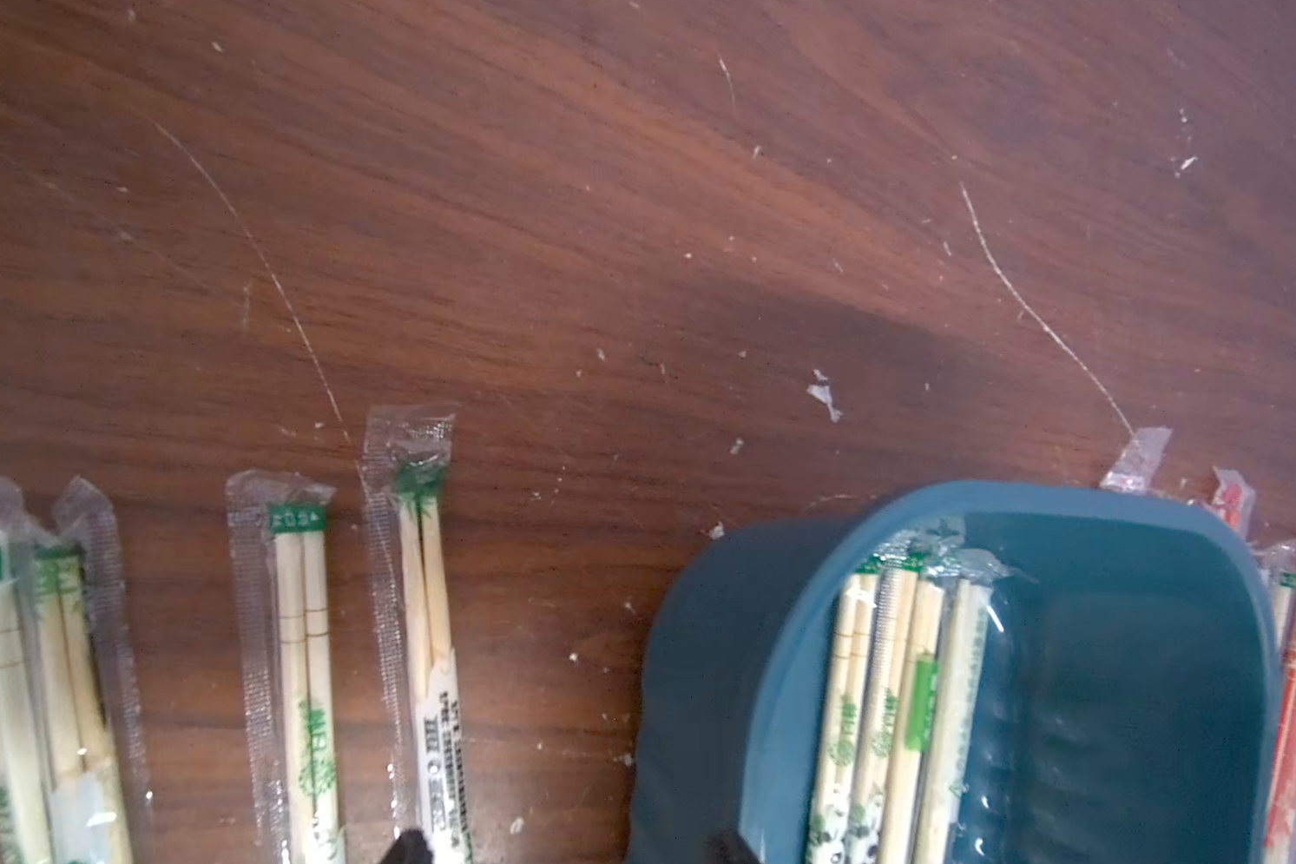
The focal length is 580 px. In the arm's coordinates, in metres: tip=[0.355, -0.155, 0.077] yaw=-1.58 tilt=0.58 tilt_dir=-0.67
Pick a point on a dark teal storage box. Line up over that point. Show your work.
Dark teal storage box: pixel (1109, 847)
Where the gripper would land: (479, 717)
Gap right in the image ~ 0.182 m
Gap up in the image ~ -0.047 m
Image right, in the arm's axes = (cos(yaw), sin(yaw)) = (cos(-1.58), sin(-1.58)) = (-0.009, -1.000)
Image up, in the arm's axes = (-sin(yaw), cos(yaw)) = (1.000, -0.009)
Move = gap right * image right + gap up * image up = 0.182 * (-0.009, -1.000) + (-0.047) * (1.000, -0.009) = (-0.049, -0.182) m
New position = tip + move = (0.355, -0.155) + (-0.049, -0.182) = (0.306, -0.337) m
Distance to move = sqrt((-0.049)**2 + (-0.182)**2) = 0.188 m
Already lined up (within 0.02 m)? 0.188 >= 0.02, so no
